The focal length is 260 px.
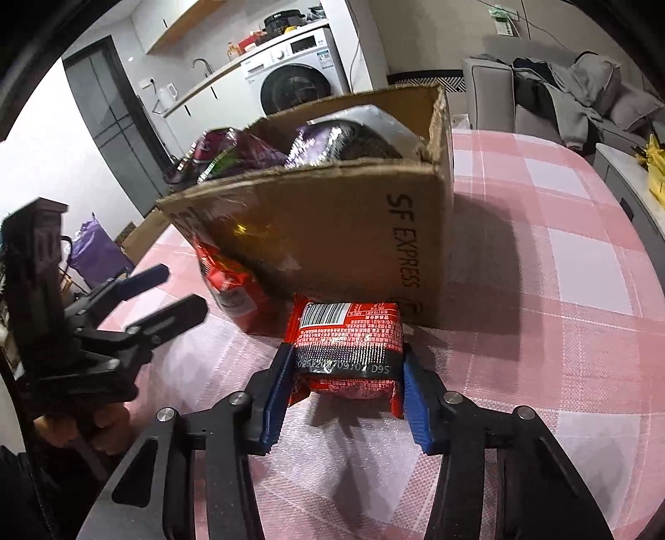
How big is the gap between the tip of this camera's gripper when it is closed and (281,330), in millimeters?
84

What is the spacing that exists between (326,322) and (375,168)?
0.234ft

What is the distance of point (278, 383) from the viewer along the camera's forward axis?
0.087 meters

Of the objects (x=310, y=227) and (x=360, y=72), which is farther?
(x=360, y=72)

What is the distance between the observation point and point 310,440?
13.7 cm

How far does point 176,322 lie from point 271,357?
0.247ft

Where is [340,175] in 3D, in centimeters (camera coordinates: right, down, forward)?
(-0.1, -4.2, 9.0)

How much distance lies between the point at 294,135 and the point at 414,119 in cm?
14.3

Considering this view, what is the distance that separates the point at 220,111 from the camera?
173.6 cm

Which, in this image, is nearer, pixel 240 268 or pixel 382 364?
pixel 382 364

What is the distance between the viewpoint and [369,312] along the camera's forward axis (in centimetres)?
11.9

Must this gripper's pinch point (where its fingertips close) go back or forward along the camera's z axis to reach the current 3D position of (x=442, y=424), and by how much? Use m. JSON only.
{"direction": "back", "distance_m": 0.060}

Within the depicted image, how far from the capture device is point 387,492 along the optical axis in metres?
0.107

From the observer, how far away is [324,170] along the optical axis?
0.302 ft

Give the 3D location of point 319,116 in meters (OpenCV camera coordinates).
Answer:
(-0.026, -0.188, 0.234)

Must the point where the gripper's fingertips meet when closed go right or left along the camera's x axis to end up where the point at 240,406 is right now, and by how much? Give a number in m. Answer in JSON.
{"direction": "left", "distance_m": 0.034}

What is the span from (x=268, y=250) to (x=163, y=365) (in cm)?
17.8

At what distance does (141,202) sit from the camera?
2.063 m

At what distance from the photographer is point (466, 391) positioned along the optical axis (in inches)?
5.16

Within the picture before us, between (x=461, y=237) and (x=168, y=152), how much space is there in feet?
10.649

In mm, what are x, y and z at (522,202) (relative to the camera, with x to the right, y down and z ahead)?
(192, -92, 214)

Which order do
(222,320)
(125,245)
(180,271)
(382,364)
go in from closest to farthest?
(382,364) → (222,320) → (180,271) → (125,245)

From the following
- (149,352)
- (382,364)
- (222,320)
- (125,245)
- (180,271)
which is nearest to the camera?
(382,364)

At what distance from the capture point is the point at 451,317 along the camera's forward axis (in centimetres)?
16.4

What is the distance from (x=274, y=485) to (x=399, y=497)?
0.077 meters

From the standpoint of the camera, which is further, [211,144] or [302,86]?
[302,86]

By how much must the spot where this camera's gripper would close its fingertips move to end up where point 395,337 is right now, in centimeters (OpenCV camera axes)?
(2.2, -1.4, -1.9)
